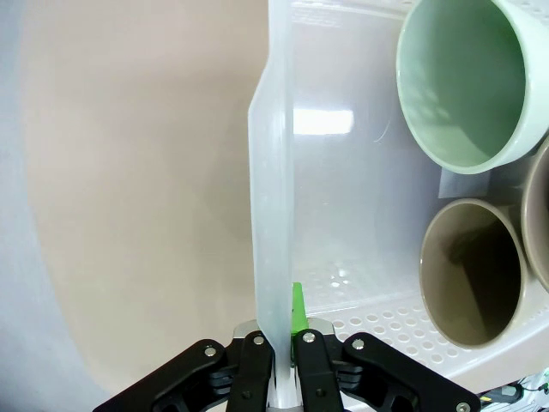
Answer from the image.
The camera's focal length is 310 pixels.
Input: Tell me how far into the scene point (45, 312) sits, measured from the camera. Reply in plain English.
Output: From where the picture was taken, point (45, 312) is about 26.4 centimetres away.
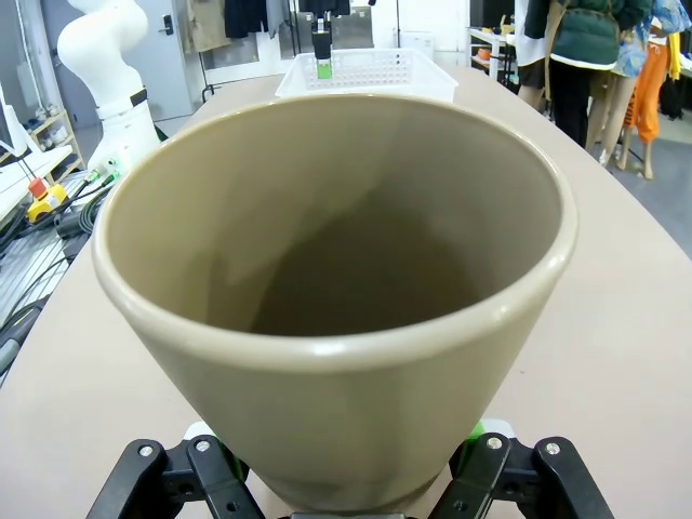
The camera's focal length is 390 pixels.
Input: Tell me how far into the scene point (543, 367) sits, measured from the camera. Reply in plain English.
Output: From where the picture was taken, point (543, 367) is about 21.1 centimetres away.
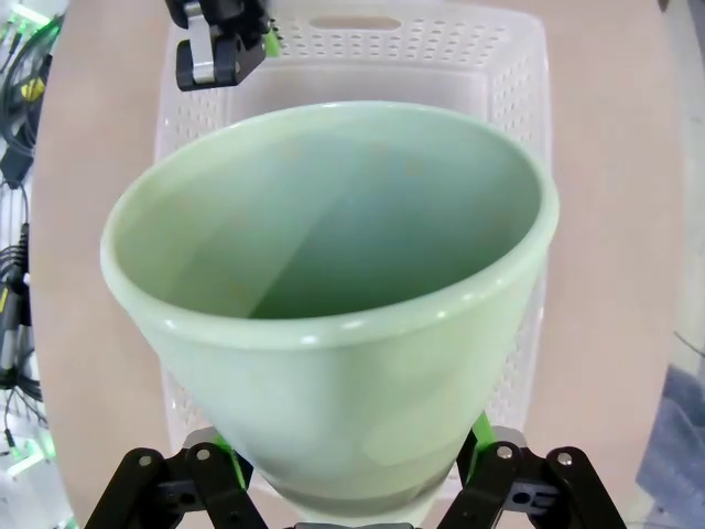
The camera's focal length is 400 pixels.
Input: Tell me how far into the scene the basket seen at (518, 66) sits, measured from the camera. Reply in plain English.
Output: From where the picture was taken, the basket seen at (518, 66) is about 20.2 centimetres away.
